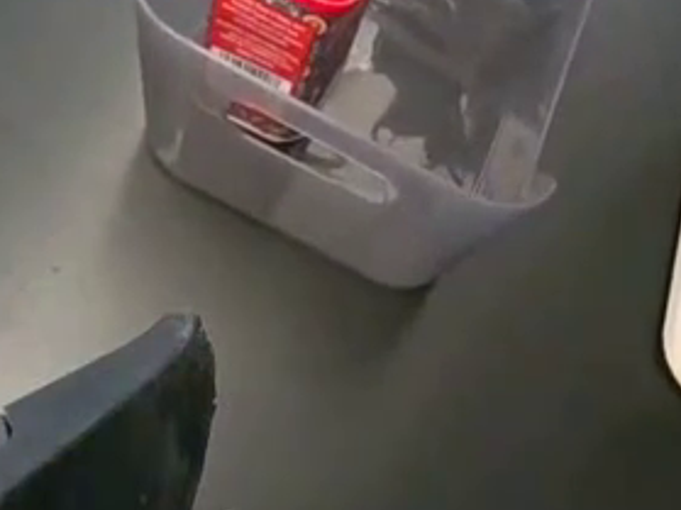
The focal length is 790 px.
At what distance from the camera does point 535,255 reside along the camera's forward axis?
1.050 feet

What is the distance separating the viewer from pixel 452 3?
1.203 feet

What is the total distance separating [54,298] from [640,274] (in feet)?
0.756

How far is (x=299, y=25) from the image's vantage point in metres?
0.242

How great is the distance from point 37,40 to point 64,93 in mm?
25

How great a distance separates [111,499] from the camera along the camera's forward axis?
0.258 feet

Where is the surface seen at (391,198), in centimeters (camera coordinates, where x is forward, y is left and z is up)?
(24.1, -1.6, 1.7)

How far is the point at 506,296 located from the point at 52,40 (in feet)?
0.644

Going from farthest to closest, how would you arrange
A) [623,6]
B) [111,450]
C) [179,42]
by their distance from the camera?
[623,6]
[179,42]
[111,450]

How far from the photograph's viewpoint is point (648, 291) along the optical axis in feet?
1.078

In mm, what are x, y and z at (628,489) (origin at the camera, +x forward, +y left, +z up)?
(285, -106, -86)

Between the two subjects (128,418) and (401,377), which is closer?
(128,418)

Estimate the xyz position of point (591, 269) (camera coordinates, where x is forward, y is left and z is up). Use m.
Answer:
(0.325, -0.106, -0.006)

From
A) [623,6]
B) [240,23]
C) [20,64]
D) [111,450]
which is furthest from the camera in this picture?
[623,6]

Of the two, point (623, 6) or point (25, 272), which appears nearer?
point (25, 272)

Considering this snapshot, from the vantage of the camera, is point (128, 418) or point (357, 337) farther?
point (357, 337)

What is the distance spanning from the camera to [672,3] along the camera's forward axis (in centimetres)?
42.4

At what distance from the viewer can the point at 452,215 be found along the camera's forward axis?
23.6cm

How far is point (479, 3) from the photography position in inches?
14.60

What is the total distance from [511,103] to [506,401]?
13.7cm

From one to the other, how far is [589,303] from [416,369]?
0.277 feet

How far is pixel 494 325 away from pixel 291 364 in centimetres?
8.1

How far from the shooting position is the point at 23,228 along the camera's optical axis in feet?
0.872
